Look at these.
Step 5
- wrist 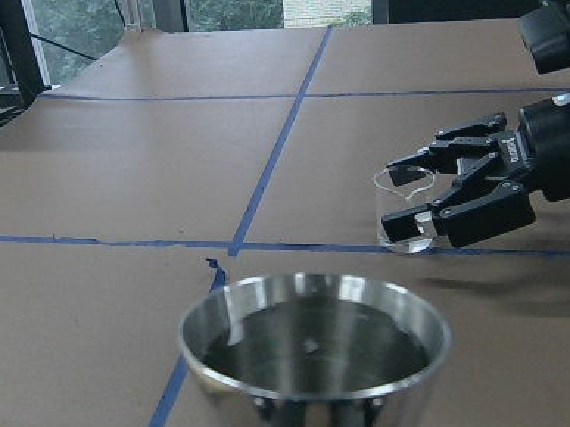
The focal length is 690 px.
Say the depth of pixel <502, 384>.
0.430 metres
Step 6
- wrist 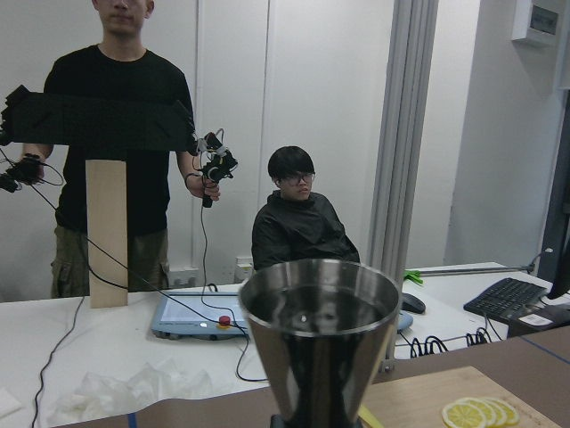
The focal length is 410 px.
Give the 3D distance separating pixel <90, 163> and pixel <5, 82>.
1.410 metres
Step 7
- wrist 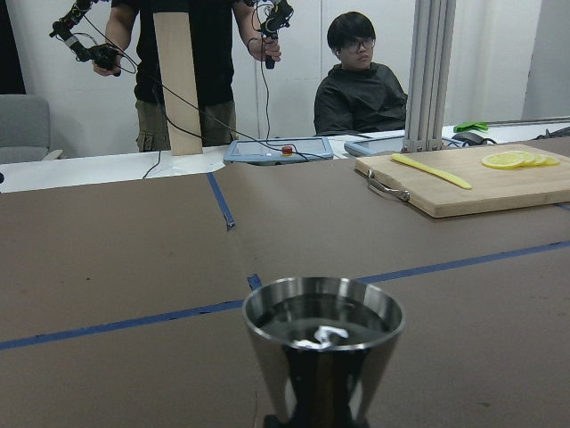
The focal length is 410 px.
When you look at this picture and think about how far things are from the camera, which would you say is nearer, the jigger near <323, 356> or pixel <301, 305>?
the jigger near <323, 356>
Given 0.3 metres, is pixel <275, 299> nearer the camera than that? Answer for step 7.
yes
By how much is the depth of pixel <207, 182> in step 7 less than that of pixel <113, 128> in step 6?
0.381 metres
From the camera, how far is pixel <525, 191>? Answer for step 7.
0.515 metres
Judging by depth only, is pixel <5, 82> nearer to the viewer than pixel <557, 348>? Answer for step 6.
no
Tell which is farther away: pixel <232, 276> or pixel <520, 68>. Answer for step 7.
pixel <520, 68>
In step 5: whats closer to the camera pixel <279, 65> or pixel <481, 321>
pixel <481, 321>
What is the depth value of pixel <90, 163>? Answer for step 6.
1.031 metres
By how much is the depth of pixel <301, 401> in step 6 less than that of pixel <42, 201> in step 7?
0.395 metres
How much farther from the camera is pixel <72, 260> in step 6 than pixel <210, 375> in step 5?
1.197 metres
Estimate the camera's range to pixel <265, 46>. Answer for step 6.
2.478 metres
